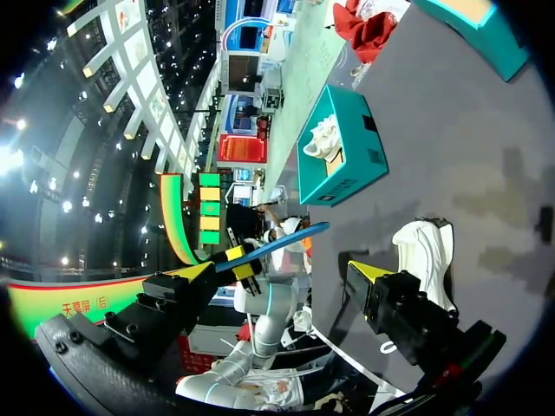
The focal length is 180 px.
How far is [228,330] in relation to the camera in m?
4.015

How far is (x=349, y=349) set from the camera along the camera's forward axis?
18.77 inches

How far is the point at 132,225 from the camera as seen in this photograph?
505.4 cm

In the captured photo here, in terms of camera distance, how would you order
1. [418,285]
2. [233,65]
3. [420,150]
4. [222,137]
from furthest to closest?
[222,137], [233,65], [420,150], [418,285]

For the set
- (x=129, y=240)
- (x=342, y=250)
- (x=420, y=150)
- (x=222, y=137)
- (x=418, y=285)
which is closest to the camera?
(x=418, y=285)

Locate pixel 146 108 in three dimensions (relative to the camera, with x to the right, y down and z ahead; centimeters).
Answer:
(-509.3, -341.5, 488.9)

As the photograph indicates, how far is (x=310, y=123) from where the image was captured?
68.0cm

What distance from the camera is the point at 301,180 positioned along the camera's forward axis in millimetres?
774

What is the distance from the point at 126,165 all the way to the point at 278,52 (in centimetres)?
656.6

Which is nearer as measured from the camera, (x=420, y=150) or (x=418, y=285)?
(x=418, y=285)

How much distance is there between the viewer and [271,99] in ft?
17.365

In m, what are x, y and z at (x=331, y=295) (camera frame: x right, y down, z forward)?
(0.214, 0.408, 0.686)

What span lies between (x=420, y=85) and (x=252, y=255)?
0.496 m

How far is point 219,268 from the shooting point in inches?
8.23

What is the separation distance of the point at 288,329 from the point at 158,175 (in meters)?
7.358

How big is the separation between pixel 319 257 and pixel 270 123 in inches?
288.49

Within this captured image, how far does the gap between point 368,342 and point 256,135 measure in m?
7.901

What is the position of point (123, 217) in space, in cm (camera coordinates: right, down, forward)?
(-549.0, 61.6, 461.9)

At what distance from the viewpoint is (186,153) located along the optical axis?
7.523 meters

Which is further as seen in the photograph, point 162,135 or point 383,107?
point 162,135

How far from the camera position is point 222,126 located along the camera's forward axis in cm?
764.5

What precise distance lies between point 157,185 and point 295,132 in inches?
241.73

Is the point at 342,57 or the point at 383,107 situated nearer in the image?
the point at 383,107
